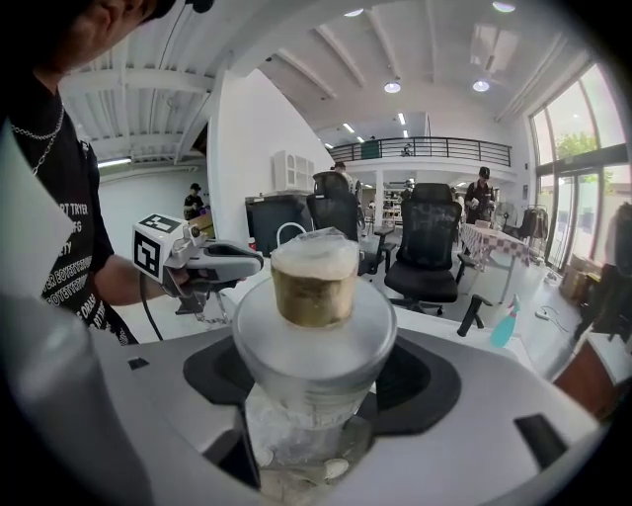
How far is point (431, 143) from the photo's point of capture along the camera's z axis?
402.7 cm

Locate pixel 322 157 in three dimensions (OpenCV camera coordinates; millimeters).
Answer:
(132, -2564, 3685)

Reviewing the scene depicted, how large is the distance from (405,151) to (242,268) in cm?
693.6

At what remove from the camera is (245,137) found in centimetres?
116.8

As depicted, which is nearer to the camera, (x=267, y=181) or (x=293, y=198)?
(x=293, y=198)

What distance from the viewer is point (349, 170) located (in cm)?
593.8

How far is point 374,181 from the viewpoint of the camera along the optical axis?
234.81 inches

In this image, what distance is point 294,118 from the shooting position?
8.523 feet

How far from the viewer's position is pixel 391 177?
557.0 centimetres

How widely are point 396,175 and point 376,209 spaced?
1.710 meters

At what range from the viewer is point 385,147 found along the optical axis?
16.476ft

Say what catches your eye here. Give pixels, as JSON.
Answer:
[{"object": "bottle", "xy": [312, 336]}]

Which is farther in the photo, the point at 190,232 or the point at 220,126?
the point at 220,126

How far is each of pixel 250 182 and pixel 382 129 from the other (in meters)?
6.488

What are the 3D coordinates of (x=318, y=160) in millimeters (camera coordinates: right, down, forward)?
(23, -2369, 3540)

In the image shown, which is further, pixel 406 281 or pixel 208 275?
pixel 406 281

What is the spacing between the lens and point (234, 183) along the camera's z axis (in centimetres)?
120.7

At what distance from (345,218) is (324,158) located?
11.944 feet
